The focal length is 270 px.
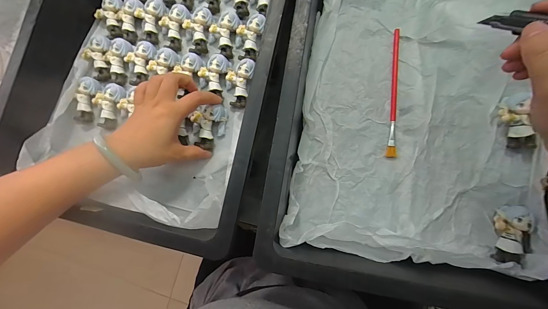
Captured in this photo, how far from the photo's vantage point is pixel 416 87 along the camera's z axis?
329 millimetres

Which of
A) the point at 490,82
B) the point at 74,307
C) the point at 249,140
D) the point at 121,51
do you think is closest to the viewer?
the point at 249,140

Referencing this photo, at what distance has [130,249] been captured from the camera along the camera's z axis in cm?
113.2

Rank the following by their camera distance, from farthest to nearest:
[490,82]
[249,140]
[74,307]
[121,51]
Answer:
1. [74,307]
2. [121,51]
3. [490,82]
4. [249,140]

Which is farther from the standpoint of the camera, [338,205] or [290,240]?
[338,205]

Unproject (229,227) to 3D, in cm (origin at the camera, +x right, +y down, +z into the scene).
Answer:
(-4.3, 7.0, 25.5)

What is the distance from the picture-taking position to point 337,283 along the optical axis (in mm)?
238

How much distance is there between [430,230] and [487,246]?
0.06m

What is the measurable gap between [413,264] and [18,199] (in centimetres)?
38.4

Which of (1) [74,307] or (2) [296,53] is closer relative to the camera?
(2) [296,53]

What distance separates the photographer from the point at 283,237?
0.922 ft

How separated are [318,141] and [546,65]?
0.21 meters

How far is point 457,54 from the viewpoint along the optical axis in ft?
1.07

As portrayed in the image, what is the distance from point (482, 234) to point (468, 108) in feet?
0.48

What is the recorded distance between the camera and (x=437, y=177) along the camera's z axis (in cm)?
31.0

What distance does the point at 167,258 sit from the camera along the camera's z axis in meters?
1.14

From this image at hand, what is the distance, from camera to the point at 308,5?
0.28 meters

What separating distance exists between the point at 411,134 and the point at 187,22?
0.32 metres

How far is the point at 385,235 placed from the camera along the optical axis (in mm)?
266

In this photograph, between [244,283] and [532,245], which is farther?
[244,283]

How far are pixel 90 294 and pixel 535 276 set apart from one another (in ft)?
4.41

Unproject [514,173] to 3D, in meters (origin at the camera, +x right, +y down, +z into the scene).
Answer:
(0.274, 0.022, 0.302)

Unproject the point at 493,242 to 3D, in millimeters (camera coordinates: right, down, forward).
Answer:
(240, 96, 291)
